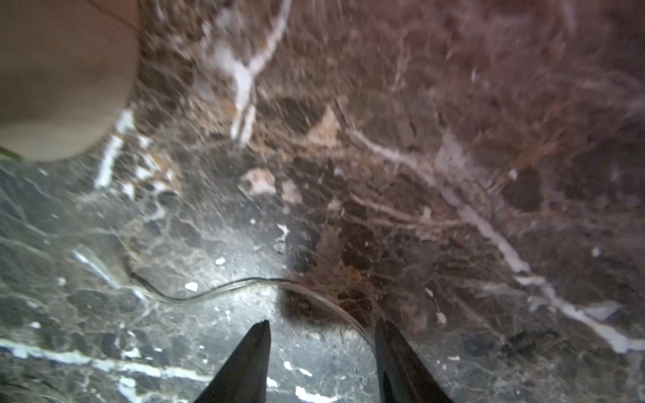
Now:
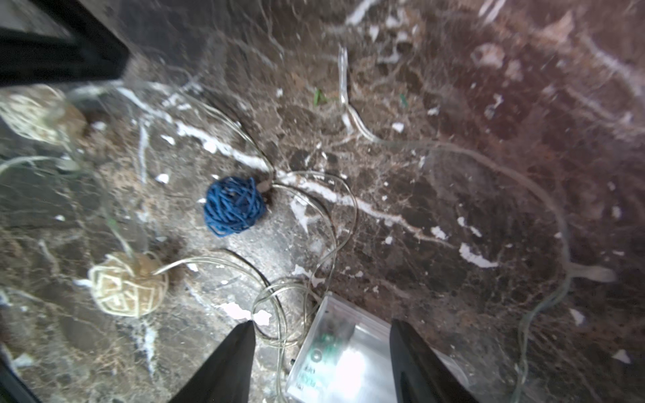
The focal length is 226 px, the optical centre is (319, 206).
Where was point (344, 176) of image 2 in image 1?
[158, 350]
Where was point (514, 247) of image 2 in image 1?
[348, 378]
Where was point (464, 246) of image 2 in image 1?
[298, 388]
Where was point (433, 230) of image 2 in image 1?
[265, 380]
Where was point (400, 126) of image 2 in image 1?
[194, 285]
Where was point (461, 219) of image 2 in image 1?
[286, 363]
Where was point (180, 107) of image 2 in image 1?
out of view
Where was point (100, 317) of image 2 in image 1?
out of view
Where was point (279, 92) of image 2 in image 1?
[61, 280]
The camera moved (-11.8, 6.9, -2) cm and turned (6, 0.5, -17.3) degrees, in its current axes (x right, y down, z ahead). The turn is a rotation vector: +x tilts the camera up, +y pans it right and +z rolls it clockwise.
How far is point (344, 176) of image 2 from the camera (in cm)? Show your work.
In image 1: (158, 350)
Lens distortion: small, but non-square pixels can throw off triangulation
Depth by eye: about 13.0 cm
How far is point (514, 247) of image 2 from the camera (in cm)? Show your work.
In image 1: (348, 378)
Lens distortion: small, but non-square pixels can throw off triangulation
Depth by eye: about 12.1 cm
